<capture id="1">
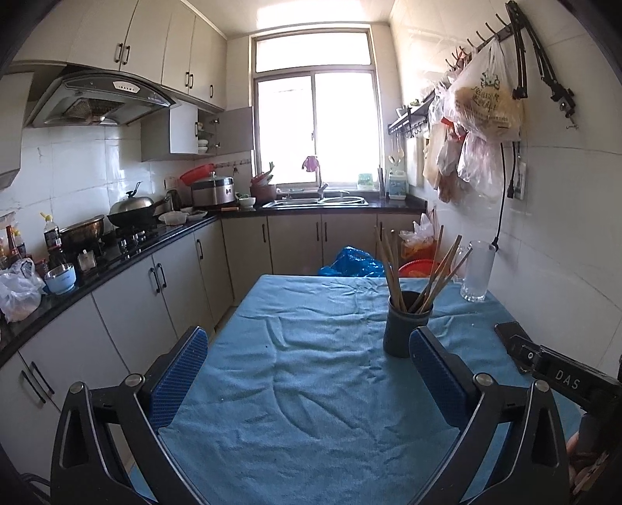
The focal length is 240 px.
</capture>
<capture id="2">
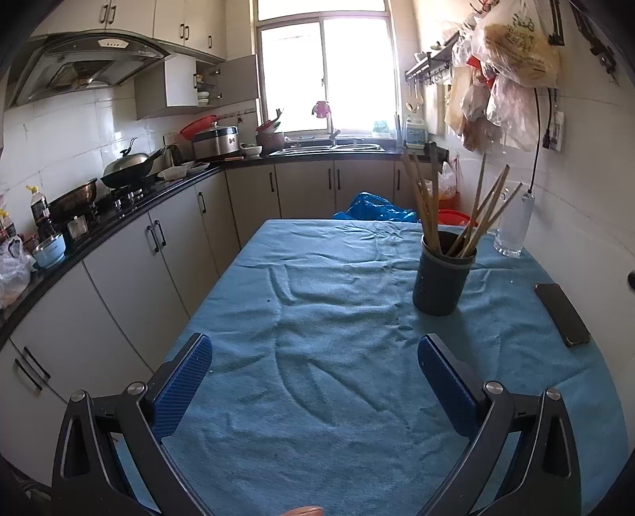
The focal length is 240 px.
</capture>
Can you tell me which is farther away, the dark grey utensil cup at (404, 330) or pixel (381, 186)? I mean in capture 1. pixel (381, 186)
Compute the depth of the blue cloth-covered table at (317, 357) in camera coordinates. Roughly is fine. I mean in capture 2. 278 mm
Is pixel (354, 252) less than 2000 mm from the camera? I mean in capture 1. yes
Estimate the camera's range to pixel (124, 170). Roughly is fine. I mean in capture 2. 844 mm
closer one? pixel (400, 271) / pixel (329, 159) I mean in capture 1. pixel (400, 271)
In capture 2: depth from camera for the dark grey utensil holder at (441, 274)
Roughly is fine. 285 mm
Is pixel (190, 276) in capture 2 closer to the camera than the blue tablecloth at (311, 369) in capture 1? no
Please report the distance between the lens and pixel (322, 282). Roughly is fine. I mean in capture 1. 687 mm
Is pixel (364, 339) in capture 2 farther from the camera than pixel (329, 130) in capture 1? no
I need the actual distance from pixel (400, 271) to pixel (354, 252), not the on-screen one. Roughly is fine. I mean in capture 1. 231 mm
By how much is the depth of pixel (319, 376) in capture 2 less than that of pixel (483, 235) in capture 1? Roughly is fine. 513 mm
